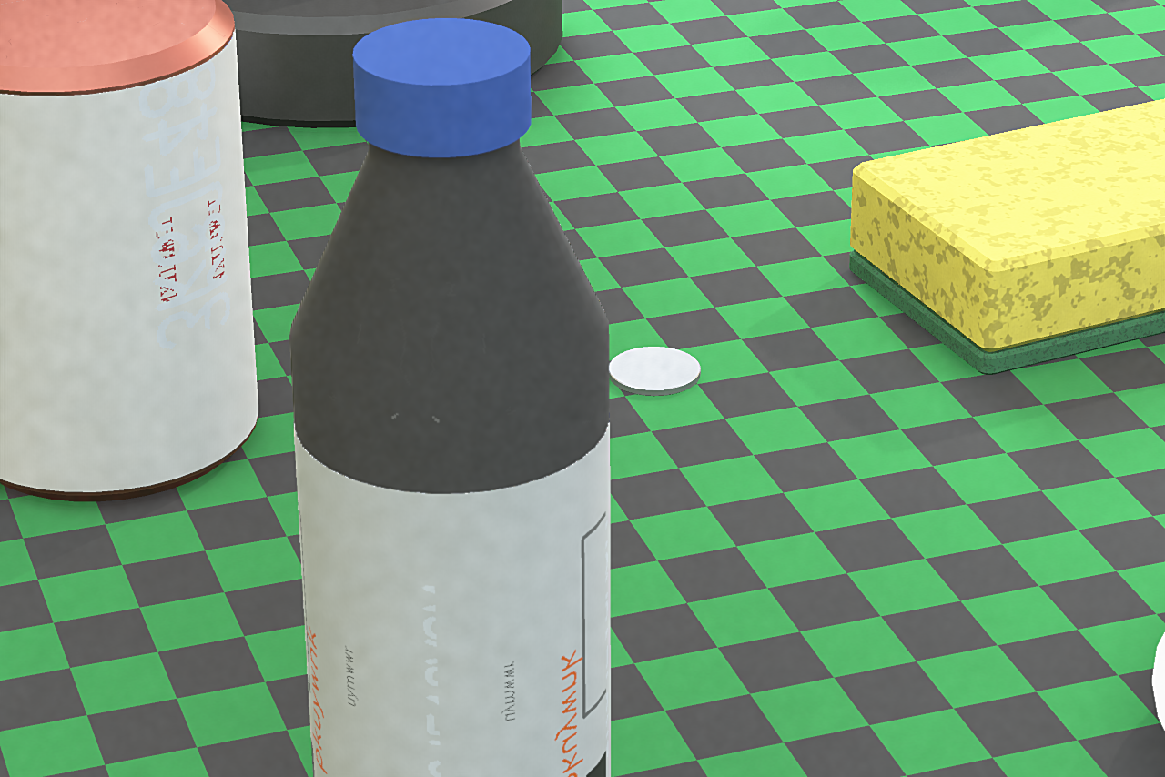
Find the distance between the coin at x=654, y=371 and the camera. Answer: The coin at x=654, y=371 sits about 809 millimetres away.
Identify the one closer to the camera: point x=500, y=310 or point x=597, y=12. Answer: Point x=500, y=310 is closer.
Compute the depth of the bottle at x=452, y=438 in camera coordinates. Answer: That's 547 millimetres.
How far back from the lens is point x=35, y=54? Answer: 713 millimetres, roughly.
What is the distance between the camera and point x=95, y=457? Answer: Point x=95, y=457 sits about 747 millimetres away.
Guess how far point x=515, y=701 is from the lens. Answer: It's about 575 millimetres away.
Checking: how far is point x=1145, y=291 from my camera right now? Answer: Somewhere near 820 millimetres.
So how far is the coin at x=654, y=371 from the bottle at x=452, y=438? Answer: Around 265 millimetres, point to point.
